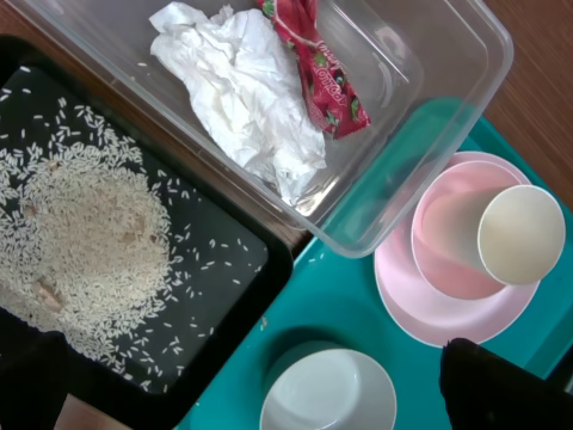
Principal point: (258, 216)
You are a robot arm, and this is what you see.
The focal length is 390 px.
Question: What is the position of the red snack wrapper expressed in the camera frame? Axes: x right, y down, z forward. Answer in cm.
Answer: 5.9, -7.6, 28.8

Question: Give the 3D coordinates of the cup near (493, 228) relative to the camera origin, in cm, with the axis convention x right, y down, z forward.
Answer: 18.7, 1.0, 30.6

